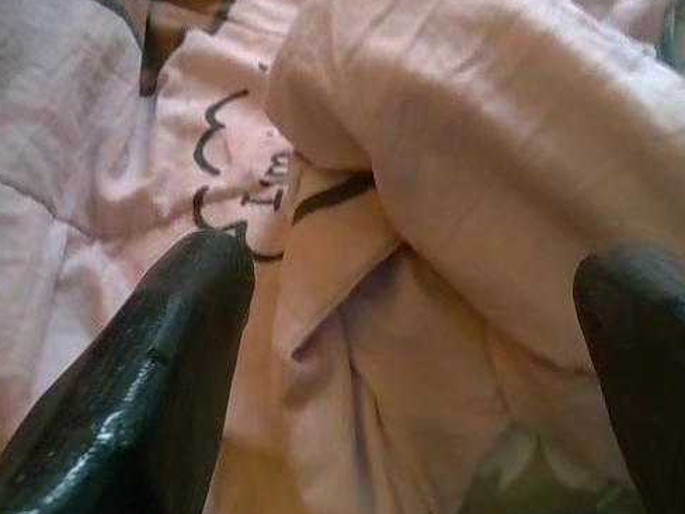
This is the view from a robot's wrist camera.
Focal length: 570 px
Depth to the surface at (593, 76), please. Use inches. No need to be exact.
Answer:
6in
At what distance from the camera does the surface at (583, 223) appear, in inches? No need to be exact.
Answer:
7in
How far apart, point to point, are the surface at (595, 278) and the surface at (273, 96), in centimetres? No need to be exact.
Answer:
16cm
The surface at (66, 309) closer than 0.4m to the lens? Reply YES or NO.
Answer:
YES
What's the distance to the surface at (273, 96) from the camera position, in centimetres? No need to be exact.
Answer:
22cm
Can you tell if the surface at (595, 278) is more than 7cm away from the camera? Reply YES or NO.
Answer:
YES
